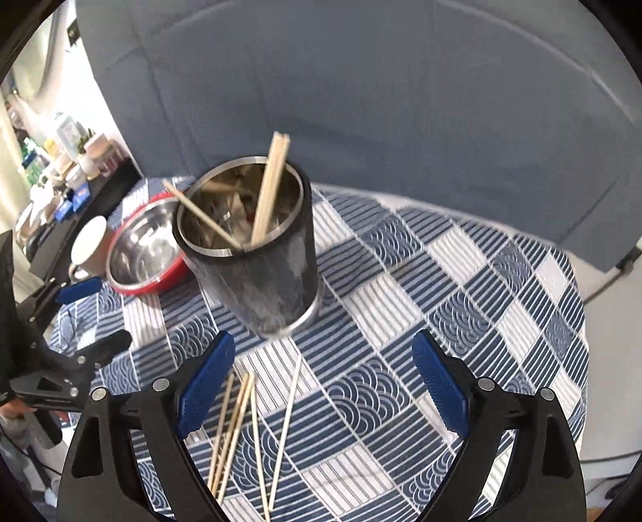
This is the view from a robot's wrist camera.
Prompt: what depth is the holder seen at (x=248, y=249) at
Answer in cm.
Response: About 14.6 centimeters

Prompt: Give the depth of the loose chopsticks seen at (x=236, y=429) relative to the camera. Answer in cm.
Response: About 21.4 centimeters

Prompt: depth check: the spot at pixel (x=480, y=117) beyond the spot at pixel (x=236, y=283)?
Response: Yes

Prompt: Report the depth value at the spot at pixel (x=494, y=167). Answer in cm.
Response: About 25.7 centimeters

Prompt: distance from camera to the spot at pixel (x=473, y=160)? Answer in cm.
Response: About 26.4 centimeters

